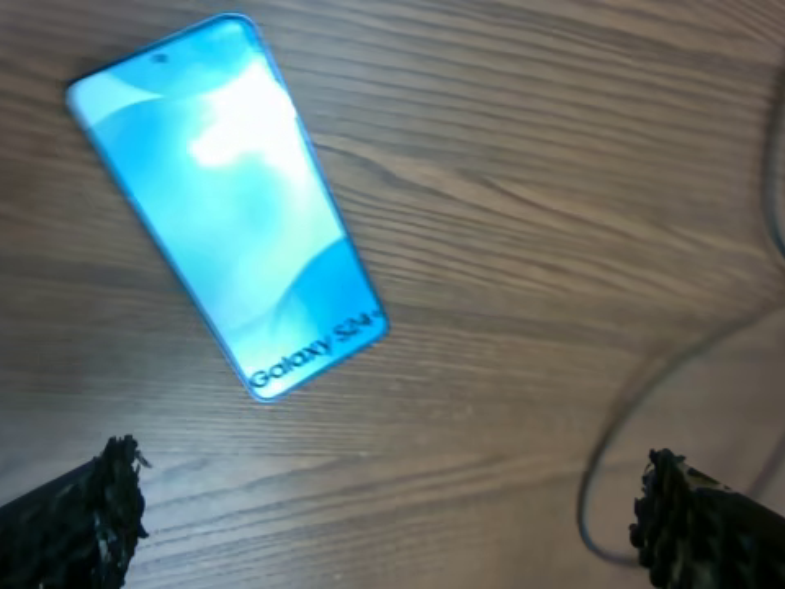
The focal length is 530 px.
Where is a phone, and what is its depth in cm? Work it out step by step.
Pixel: (183, 108)
Edges: (151, 46), (322, 370)
Size in pixels = √((322 − 151)² + (370 − 46)²) = 366 px
Real size ≈ 15.5 cm
Distance = focal length × real size ÷ size in pixels = 530 × 15.5 ÷ 366 = 22.4 cm
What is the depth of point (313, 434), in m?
0.28
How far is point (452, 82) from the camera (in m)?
0.26
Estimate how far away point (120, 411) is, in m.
0.24
